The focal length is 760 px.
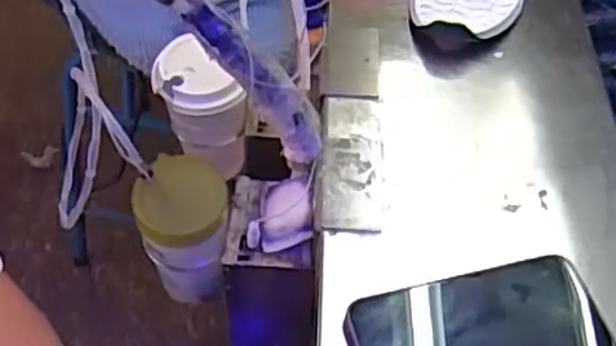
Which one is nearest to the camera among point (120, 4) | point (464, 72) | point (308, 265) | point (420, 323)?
point (420, 323)

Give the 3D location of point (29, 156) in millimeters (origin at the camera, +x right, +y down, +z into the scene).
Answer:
(-576, -33, 1554)

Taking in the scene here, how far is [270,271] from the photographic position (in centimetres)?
60.4

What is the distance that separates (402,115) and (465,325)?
195 mm

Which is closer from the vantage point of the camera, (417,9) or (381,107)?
(381,107)

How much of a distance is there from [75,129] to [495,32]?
0.442m

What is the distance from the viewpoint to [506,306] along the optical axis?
502mm

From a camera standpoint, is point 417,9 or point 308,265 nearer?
point 308,265

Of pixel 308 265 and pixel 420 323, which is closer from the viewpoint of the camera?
pixel 420 323

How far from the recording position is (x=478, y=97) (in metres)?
0.645

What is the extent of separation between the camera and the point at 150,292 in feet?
4.488

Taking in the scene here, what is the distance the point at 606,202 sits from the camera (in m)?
0.575

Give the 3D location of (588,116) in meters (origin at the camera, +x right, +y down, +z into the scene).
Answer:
(0.233, -0.047, 0.629)

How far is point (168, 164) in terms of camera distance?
614 mm

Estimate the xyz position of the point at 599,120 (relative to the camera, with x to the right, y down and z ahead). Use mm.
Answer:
(241, -43, 624)

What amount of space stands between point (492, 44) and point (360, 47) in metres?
0.122

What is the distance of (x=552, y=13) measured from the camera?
72.9 cm

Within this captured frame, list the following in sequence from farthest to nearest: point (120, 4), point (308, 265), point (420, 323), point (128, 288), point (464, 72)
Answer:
point (128, 288), point (120, 4), point (464, 72), point (308, 265), point (420, 323)

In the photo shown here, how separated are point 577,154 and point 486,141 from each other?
0.072m

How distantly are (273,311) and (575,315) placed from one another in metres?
0.264

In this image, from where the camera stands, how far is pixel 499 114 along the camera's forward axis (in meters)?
0.630

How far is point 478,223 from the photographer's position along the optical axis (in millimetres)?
563

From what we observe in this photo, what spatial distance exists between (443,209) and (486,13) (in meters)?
0.233
